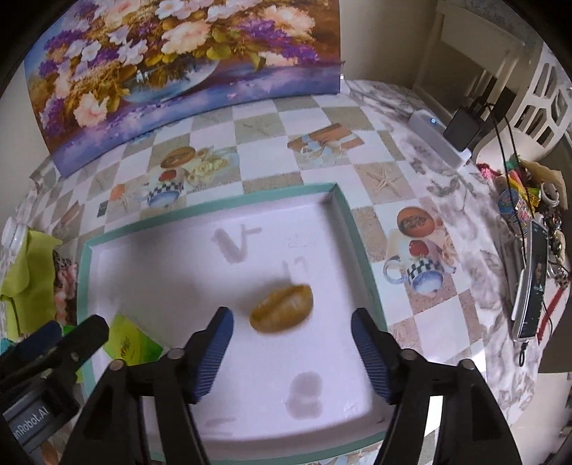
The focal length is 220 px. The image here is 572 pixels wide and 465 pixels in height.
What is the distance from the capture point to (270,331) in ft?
0.49

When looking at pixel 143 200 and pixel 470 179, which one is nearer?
pixel 143 200

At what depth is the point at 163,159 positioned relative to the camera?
25.2cm

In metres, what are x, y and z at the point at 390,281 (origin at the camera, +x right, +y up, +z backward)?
(0.098, -0.028, -0.195)

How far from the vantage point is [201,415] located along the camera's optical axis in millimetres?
145

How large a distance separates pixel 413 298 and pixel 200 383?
0.20 metres

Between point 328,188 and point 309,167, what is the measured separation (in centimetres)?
5.8

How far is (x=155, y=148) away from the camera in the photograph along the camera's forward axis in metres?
0.26

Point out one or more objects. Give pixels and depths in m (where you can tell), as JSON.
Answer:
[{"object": "green tissue pack", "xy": [130, 344], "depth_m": 0.143}, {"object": "phone", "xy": [532, 282]}, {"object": "round yellow packet", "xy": [282, 313], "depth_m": 0.145}]

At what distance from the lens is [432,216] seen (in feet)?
0.73

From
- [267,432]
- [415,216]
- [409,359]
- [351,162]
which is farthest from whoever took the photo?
[351,162]

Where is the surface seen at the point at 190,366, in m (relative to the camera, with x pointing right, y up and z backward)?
(-0.036, -0.042, -0.066)

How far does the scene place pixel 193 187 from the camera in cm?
23.2

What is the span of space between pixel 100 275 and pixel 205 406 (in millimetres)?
190

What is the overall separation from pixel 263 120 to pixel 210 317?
0.876 ft

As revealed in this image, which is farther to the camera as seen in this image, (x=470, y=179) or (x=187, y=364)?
(x=470, y=179)

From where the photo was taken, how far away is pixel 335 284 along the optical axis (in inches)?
7.51

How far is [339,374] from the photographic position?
163 millimetres
